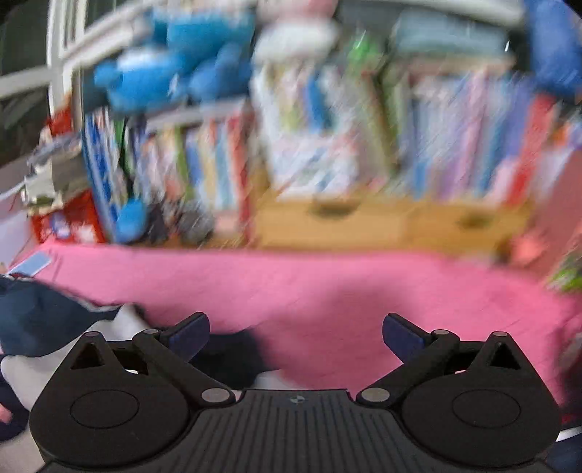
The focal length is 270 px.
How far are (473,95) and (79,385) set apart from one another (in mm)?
501

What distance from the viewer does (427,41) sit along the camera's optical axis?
0.309 m

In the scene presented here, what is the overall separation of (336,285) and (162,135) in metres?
0.394

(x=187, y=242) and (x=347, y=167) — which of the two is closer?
(x=347, y=167)

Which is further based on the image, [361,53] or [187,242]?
[187,242]

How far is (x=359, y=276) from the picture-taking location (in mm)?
381

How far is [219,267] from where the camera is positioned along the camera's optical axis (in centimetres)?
41.9

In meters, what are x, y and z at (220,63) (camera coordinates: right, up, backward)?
(-0.122, 0.302, -0.350)

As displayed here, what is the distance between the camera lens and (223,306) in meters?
0.344

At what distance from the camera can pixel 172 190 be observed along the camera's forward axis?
47.3 centimetres

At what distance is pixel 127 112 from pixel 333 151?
0.386 m

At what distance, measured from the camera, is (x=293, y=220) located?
43.2cm

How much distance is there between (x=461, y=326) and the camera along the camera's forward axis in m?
0.283

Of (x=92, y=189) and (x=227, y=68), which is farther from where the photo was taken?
(x=92, y=189)

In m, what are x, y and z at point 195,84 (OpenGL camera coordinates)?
(-0.171, 0.283, -0.376)

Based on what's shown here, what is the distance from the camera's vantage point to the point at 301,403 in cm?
5.6

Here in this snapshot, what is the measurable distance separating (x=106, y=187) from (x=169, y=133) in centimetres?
17.8

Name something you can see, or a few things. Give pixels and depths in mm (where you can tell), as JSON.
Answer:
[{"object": "jacket", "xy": [40, 317]}, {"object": "blanket", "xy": [327, 287], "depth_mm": 367}]
